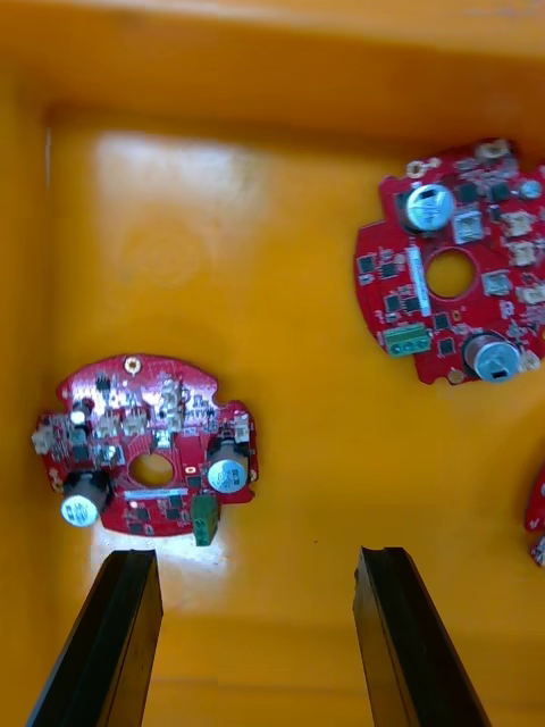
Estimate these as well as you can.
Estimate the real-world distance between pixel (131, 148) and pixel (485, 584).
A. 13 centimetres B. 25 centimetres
B.
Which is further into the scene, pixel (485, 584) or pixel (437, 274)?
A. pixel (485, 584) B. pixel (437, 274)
A.
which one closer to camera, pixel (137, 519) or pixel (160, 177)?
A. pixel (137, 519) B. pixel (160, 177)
B.
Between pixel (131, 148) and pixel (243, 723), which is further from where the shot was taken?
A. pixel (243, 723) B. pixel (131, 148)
A.
